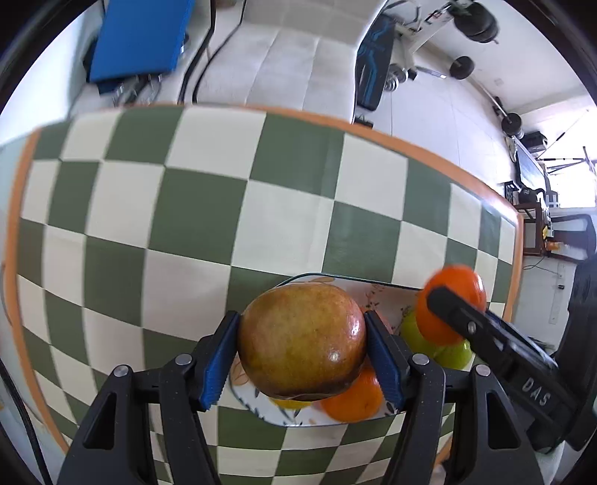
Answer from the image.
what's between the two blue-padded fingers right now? a big round brownish-red and yellow fruit is between them.
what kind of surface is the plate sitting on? it's on a table with a green and white checkered cover.
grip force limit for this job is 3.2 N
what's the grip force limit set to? the grip force limit is 3.2 N.
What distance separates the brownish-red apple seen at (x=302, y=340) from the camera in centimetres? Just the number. 8.8
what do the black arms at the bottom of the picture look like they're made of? black plastic, with metal screws
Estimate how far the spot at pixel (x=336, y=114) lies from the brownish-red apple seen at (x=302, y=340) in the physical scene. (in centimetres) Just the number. 58.3
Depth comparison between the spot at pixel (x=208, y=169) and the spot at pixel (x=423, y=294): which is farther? spot at pixel (x=208, y=169)
